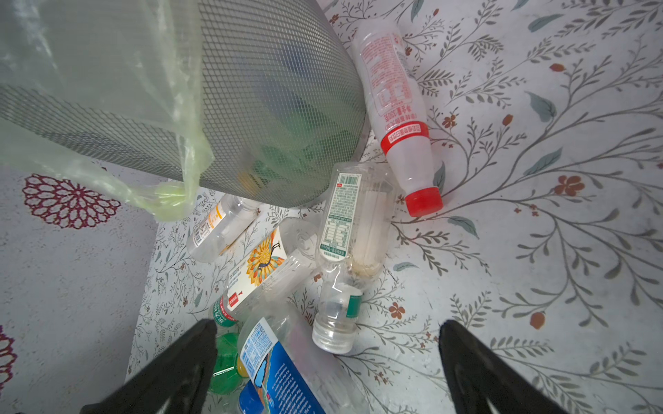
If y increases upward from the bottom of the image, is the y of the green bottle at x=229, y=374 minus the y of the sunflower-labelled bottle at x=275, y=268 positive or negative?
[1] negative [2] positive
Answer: [1] negative
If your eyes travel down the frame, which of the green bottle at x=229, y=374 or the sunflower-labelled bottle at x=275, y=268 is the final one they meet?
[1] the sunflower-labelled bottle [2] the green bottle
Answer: [2] the green bottle
